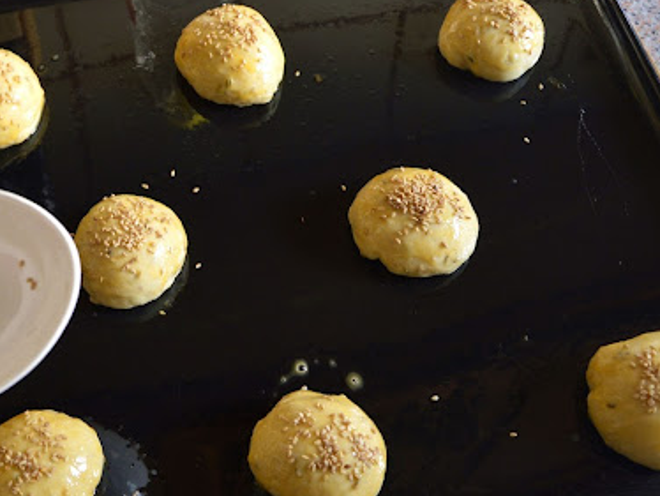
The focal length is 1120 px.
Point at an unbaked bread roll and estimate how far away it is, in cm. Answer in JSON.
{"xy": [652, 399], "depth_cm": 53.1}
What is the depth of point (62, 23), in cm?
68.1
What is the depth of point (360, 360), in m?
0.580
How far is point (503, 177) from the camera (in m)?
0.632
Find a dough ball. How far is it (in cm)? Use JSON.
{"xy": [318, 456], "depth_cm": 52.4}
